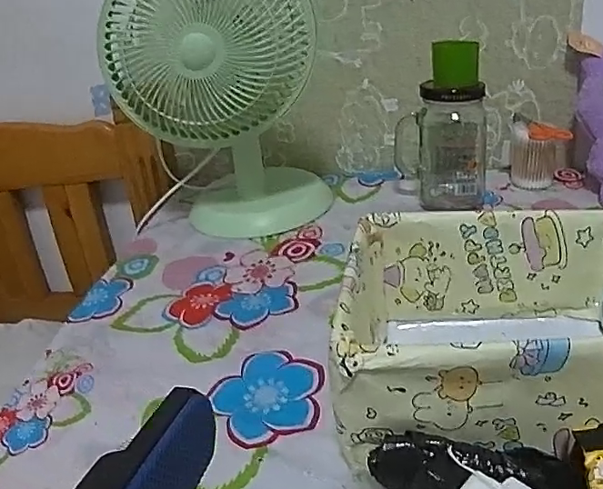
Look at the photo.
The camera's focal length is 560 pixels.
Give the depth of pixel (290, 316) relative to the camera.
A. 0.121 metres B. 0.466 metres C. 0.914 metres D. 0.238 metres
B. 0.466 metres
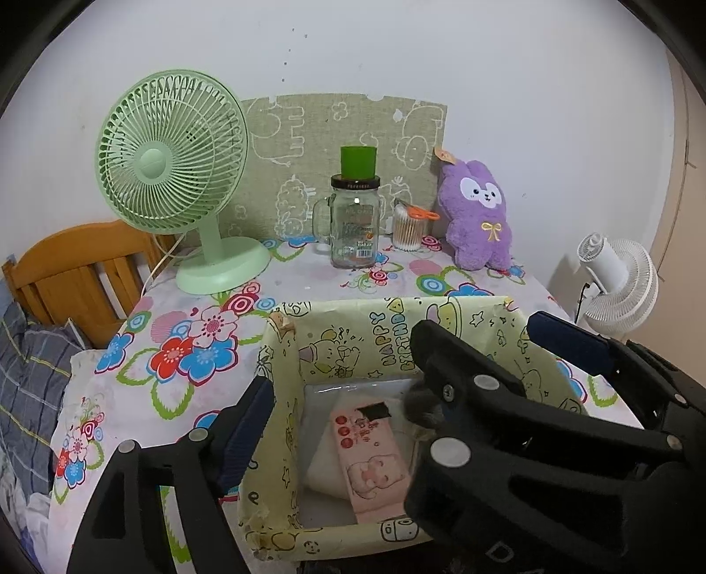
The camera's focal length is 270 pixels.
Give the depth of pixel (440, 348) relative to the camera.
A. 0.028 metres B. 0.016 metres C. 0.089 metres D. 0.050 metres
C. 0.089 metres
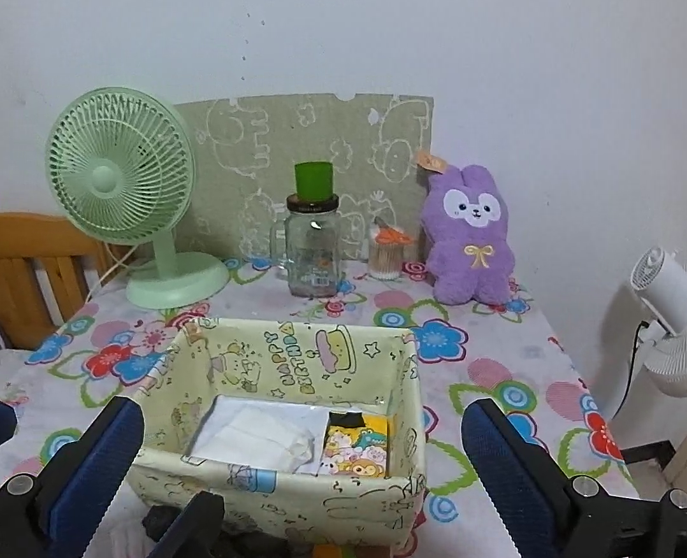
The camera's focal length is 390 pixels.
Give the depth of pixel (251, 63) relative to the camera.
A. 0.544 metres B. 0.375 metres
A. 0.544 metres
